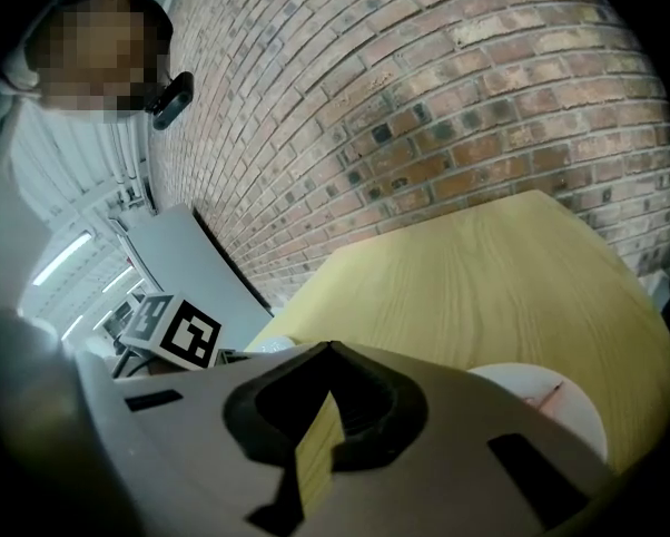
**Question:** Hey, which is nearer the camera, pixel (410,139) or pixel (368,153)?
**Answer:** Pixel (410,139).

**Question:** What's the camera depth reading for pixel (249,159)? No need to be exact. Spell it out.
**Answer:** Fifty-four centimetres.

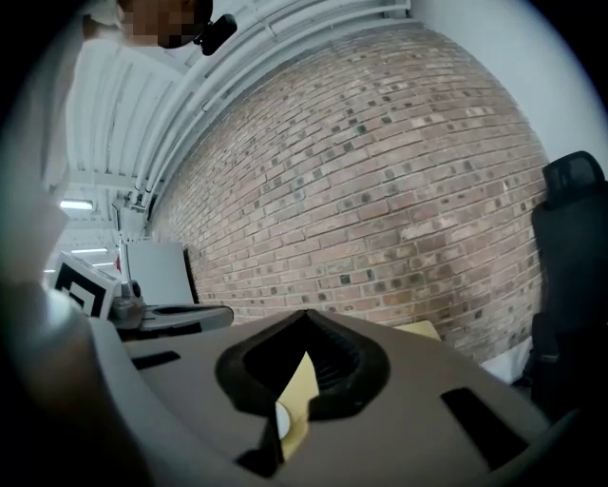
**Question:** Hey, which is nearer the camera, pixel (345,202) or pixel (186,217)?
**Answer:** Pixel (345,202).

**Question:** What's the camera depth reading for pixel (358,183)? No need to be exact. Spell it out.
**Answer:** Fifty-four centimetres.

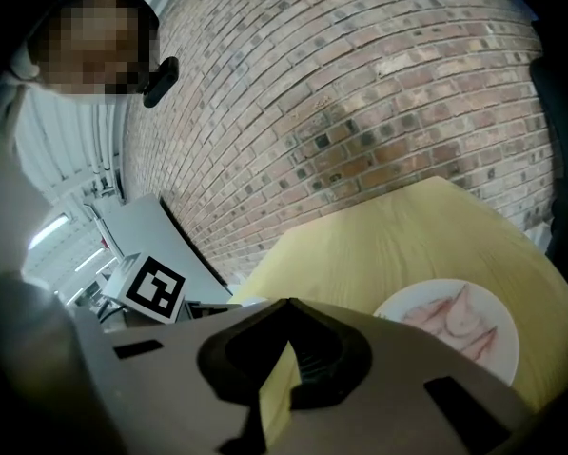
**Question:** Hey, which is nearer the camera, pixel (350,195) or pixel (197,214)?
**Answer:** Pixel (350,195).

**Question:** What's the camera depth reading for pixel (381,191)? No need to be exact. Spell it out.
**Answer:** Forty-one centimetres.

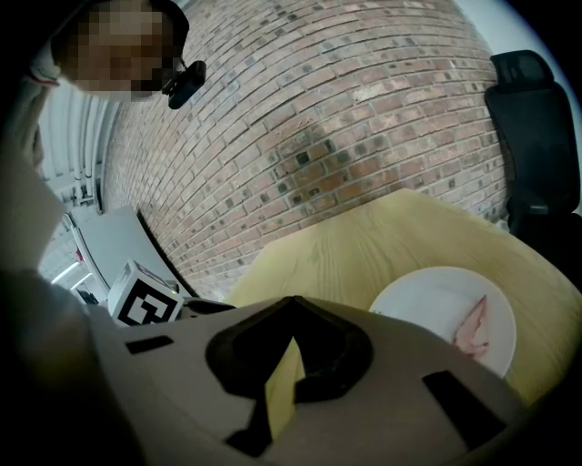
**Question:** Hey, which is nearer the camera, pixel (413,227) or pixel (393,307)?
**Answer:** Pixel (393,307).

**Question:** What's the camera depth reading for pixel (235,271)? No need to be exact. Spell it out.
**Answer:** Seventy-eight centimetres.

